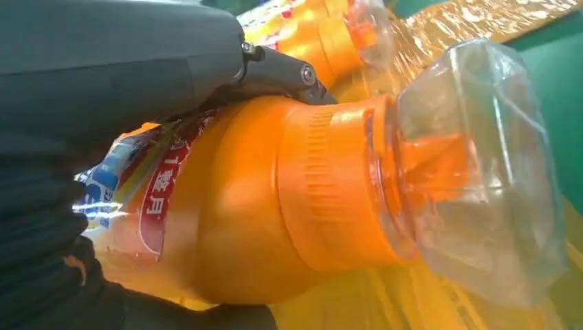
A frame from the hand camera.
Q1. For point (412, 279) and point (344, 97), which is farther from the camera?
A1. Point (344, 97).

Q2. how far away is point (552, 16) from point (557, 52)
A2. About 5.4cm.

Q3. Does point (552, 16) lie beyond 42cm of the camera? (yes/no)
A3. No.

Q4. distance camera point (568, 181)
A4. About 14.8cm.

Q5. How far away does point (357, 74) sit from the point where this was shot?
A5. About 31.4cm.

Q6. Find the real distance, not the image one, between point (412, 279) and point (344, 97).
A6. About 19.2cm.

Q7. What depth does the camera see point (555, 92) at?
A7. About 19.2cm.

